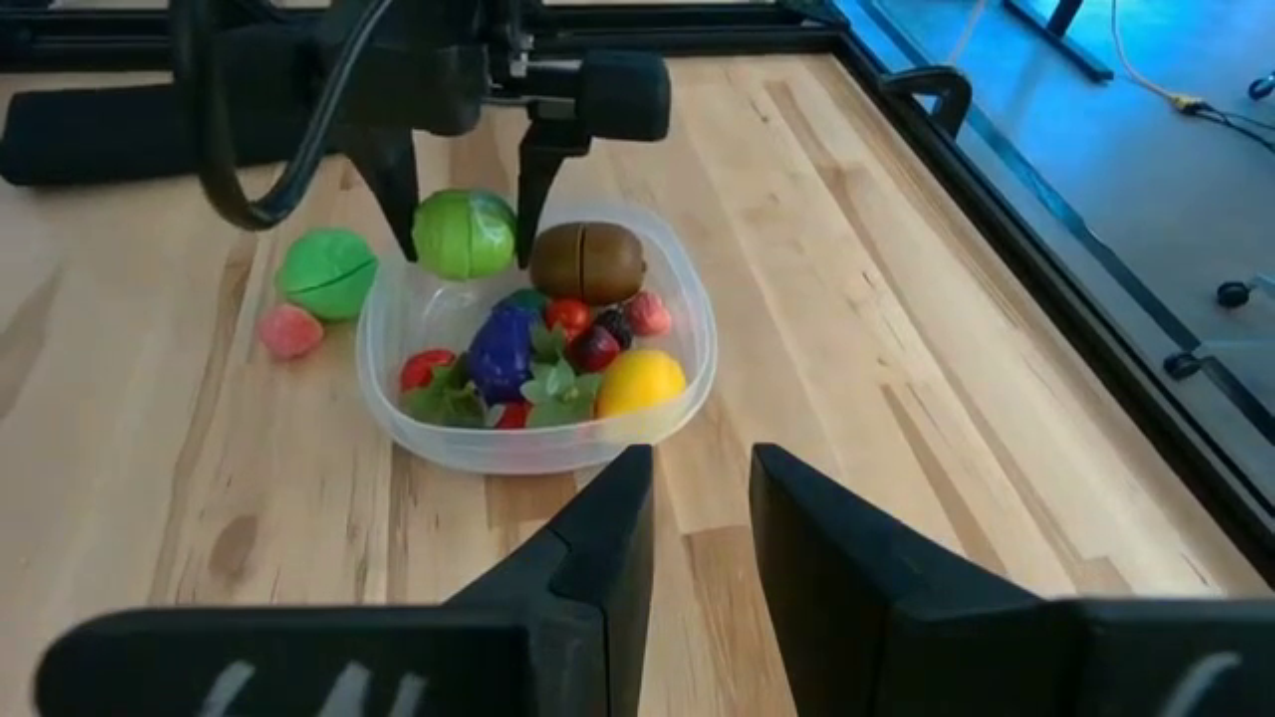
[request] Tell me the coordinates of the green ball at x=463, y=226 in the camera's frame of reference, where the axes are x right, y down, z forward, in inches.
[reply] (-3.4, -2.5, 11.8)
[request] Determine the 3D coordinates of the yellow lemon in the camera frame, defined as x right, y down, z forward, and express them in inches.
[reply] (-0.1, 0.3, 11.9)
